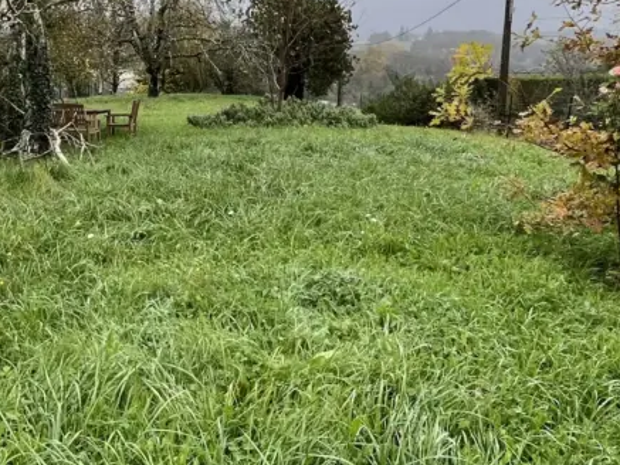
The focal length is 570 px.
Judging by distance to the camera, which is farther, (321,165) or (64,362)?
(321,165)

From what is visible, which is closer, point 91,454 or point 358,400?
point 91,454

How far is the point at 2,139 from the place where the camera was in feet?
28.1

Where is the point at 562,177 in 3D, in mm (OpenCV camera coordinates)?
(2857, -765, 7731)

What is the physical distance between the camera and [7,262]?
3631 millimetres

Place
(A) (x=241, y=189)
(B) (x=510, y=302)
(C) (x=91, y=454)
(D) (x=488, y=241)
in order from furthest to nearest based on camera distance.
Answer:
1. (A) (x=241, y=189)
2. (D) (x=488, y=241)
3. (B) (x=510, y=302)
4. (C) (x=91, y=454)

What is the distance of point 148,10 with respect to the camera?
19.8 meters

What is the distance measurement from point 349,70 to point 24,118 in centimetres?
1366

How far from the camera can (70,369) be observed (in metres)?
2.32

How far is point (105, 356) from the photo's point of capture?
243cm

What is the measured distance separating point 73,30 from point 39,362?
9.37 m

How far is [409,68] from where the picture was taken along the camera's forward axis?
59.9ft

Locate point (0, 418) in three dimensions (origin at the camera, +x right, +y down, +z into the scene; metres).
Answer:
(-1.15, 0.68, 1.99)

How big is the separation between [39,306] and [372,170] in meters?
5.02

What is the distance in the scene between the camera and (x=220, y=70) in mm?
22442

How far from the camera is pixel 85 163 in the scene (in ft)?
23.9

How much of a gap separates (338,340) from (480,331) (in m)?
0.71

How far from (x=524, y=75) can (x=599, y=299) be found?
652 inches

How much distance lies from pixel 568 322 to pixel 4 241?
360cm

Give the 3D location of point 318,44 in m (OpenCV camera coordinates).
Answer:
(0.06, -6.10, 17.96)

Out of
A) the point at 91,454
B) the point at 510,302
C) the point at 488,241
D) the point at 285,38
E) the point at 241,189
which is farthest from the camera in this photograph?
the point at 285,38

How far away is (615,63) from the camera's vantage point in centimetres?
396
